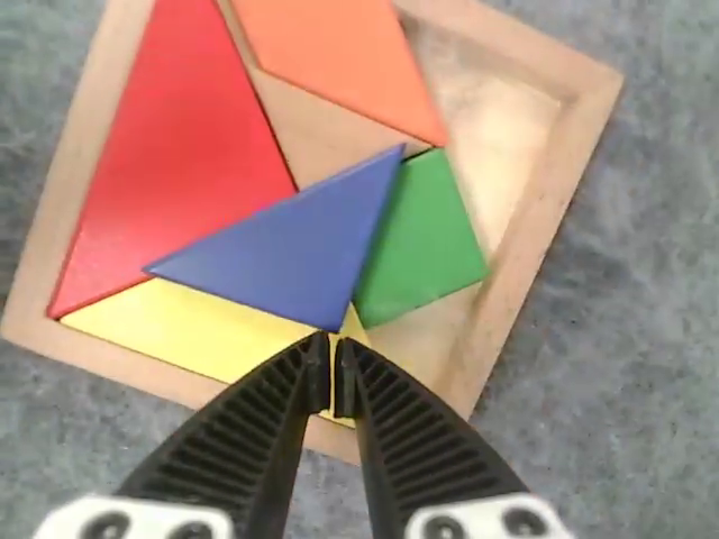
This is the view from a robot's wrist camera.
Let me check the distance from the green square at pixel (420, 240) to the yellow triangle at pixel (191, 331). (in cm) Round it. Leave out the unit. 7
Camera distance of the blue triangle at pixel (293, 247), in cm? Round it. Leave out the unit. 13
Distance, the tray floor at pixel (495, 111) to the blue triangle at pixel (293, 247), in cm? Round it. Leave out the unit. 7
How far does the tray floor at pixel (495, 111) lie from the point of view of this shot, in cm? Round it. Leave out the unit. 14
Distance, the orange parallelogram at pixel (336, 51) to the large red triangle at pixel (169, 168), in cm? Round it. Leave out the unit. 5
